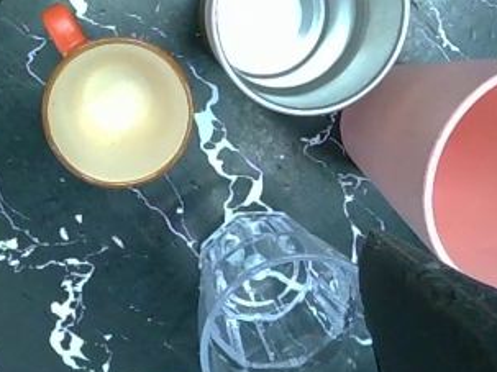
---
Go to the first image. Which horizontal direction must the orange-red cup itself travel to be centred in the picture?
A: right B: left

A

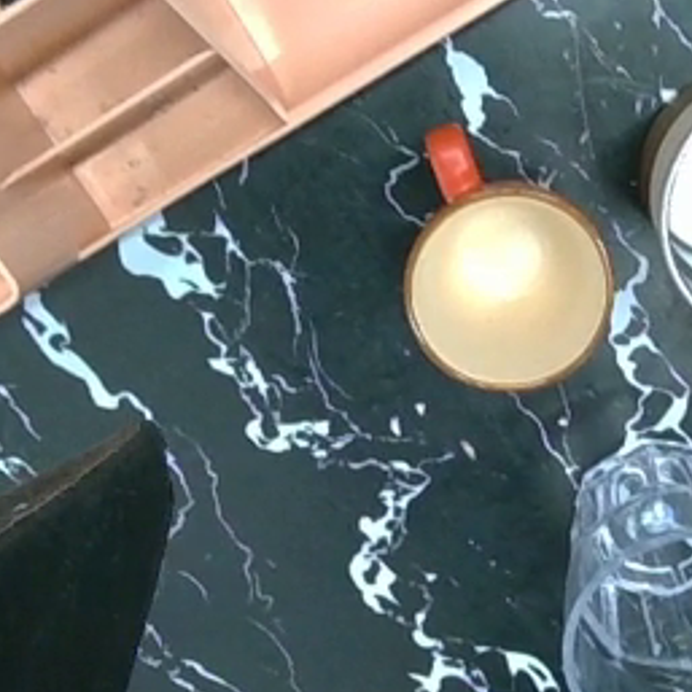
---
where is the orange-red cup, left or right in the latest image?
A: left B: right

B

